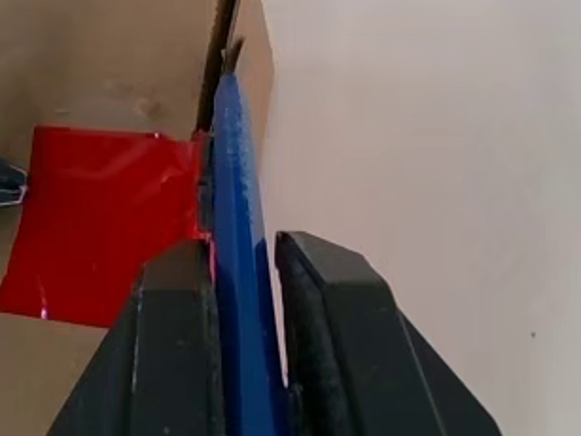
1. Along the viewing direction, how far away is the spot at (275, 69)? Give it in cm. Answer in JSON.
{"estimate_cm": 24.3}
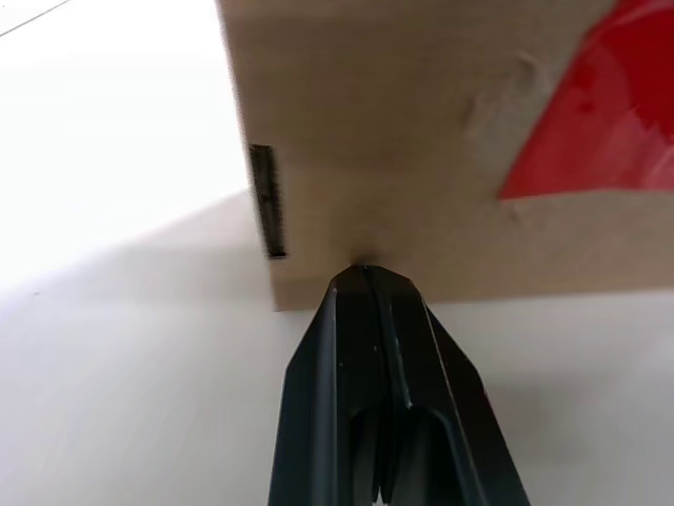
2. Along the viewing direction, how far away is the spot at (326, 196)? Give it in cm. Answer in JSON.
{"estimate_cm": 7.3}
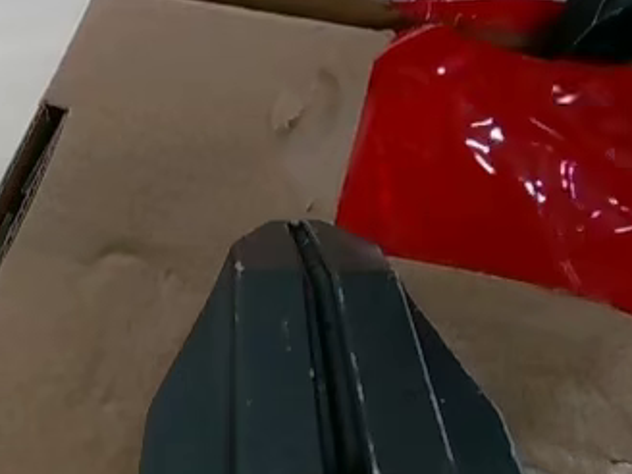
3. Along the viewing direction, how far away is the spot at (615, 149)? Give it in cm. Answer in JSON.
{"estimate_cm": 11.2}
